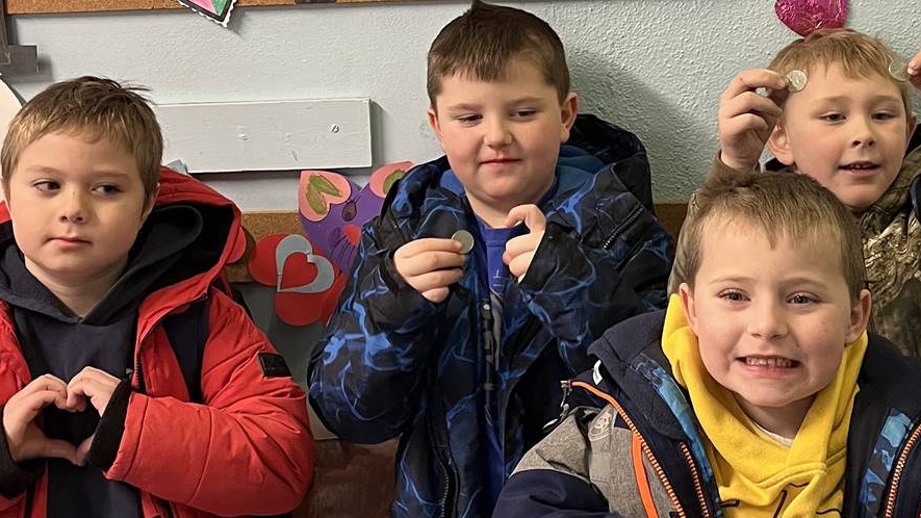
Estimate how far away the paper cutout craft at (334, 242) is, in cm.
182.4
